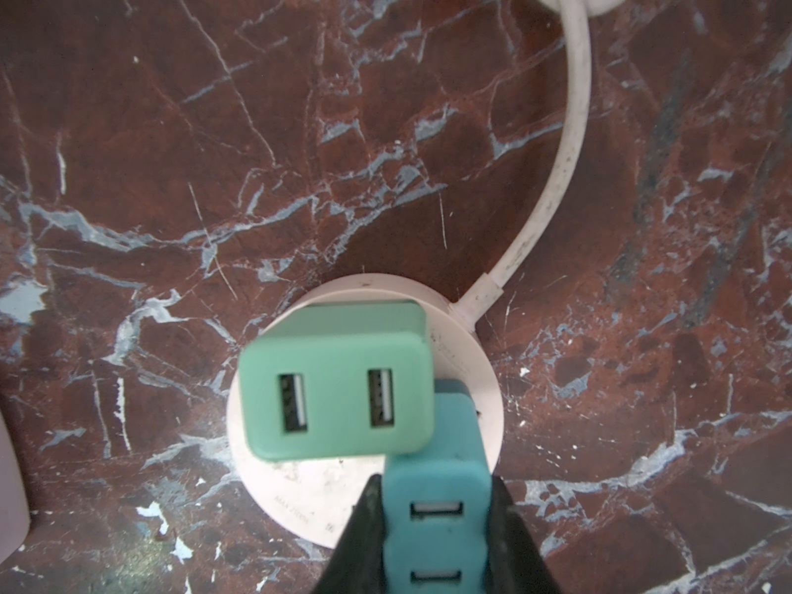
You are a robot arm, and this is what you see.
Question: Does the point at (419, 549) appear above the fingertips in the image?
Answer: no

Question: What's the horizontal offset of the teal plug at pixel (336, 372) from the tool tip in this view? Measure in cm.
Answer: left by 1.9 cm

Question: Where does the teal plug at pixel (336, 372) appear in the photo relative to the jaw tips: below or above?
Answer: above

